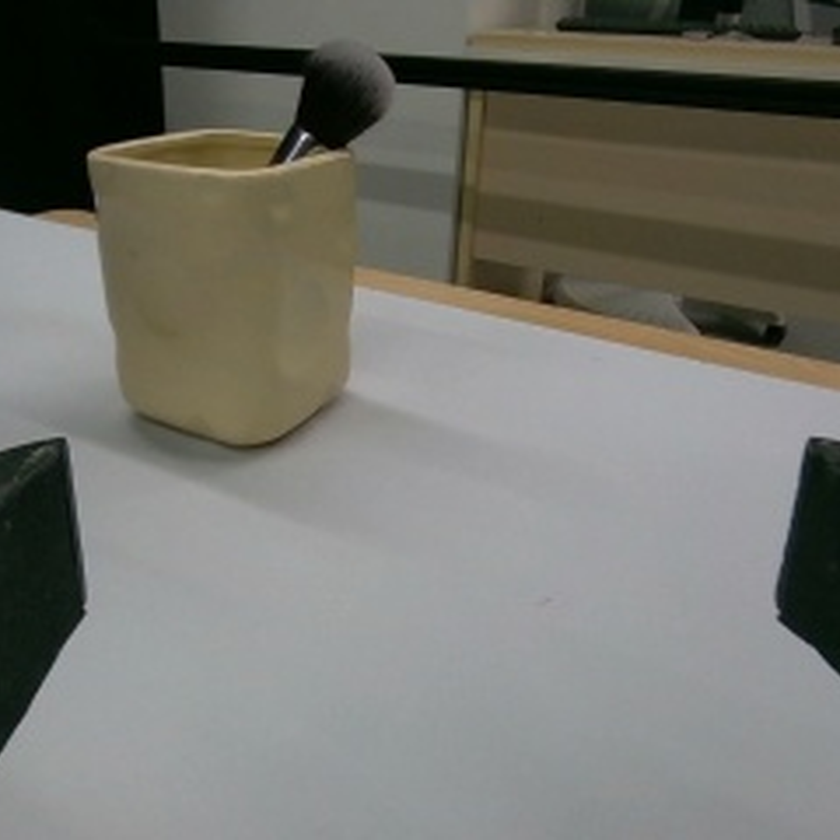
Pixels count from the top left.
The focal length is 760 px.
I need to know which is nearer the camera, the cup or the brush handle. Looks like the cup.
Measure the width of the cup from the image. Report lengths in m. Around 0.097 m across.
